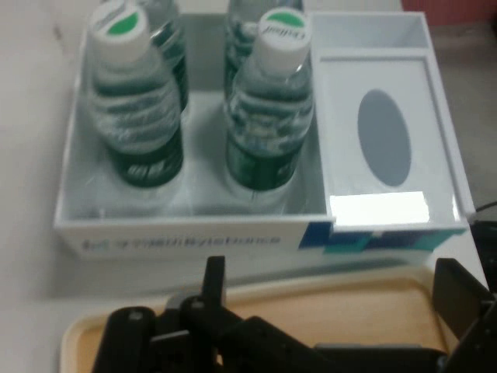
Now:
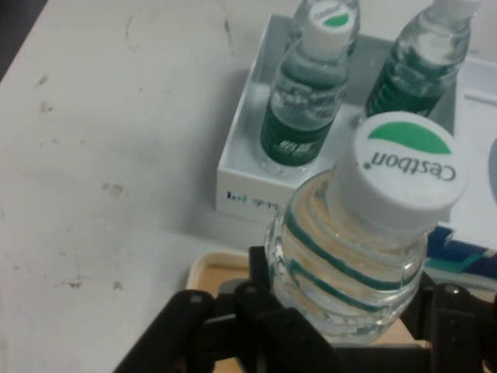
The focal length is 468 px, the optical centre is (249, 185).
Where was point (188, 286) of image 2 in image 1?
[61, 367]
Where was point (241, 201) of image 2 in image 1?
[102, 249]
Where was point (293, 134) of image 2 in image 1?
[137, 157]
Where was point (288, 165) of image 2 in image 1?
[153, 186]
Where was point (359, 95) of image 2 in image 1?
[220, 79]
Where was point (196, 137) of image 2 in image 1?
[43, 178]
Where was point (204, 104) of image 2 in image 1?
[45, 135]
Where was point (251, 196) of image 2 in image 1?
[112, 239]
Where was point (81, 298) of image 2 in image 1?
out of view
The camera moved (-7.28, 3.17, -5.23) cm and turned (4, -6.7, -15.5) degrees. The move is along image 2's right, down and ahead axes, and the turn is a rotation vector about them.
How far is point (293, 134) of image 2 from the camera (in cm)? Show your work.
In image 1: (137, 157)
Lens distortion: small
With the camera's turn undone = (137, 157) rotated by (-4, 6.7, 15.5) degrees = (200, 169)
Disparity in x = 200 - 293 = -93 px
Pixels from centre = 200 - 249 = -49 px
Depth = (focal length × move right - pixels from centre × move ahead) / disparity = (468 × (-7.28) - (-49) × (-5.23)) / (-93) = (-3407.04 - 256.27) / (-93) = -3663.31 / (-93) = 39.4 cm
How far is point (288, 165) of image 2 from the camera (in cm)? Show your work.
In image 1: (153, 186)
Lens distortion: small
With the camera's turn undone = (153, 186) rotated by (-4, 6.7, 15.5) degrees = (207, 200)
Disparity in x = 207 - 288 = -81 px
Pixels from centre = 207 - 249 = -42 px
Depth = (focal length × move right - pixels from centre × move ahead) / disparity = (468 × (-7.28) - (-42) × (-5.23)) / (-81) = (-3407.04 - 219.66) / (-81) = -3626.7 / (-81) = 44.8 cm
